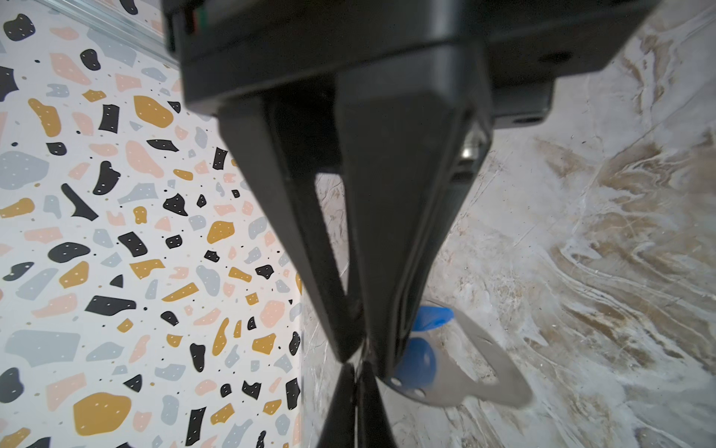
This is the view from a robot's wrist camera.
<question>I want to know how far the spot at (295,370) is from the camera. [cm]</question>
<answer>Around 59.7 centimeters.</answer>
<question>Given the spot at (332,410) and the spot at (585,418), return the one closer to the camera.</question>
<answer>the spot at (332,410)</answer>
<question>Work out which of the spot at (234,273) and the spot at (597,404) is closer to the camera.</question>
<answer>The spot at (597,404), by the look of it.</answer>
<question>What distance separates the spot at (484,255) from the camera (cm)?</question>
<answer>Looks like 31.3 centimeters.</answer>
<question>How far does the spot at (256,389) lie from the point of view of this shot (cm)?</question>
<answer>It's 53.1 centimeters away.</answer>
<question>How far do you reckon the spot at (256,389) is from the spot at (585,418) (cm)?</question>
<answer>That's roughly 53.7 centimeters.</answer>
